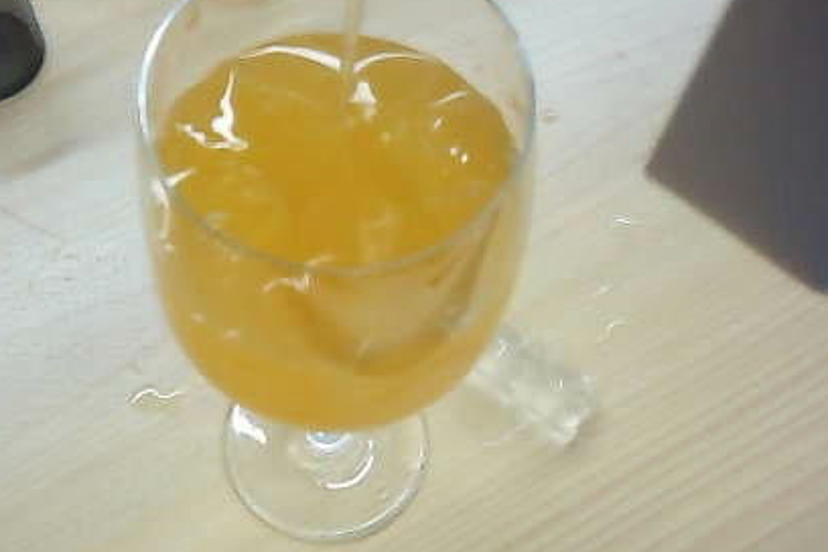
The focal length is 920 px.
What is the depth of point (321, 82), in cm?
18.1
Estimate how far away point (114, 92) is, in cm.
38.8
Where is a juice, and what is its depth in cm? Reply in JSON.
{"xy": [337, 228], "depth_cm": 17.4}
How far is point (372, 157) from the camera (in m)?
0.177
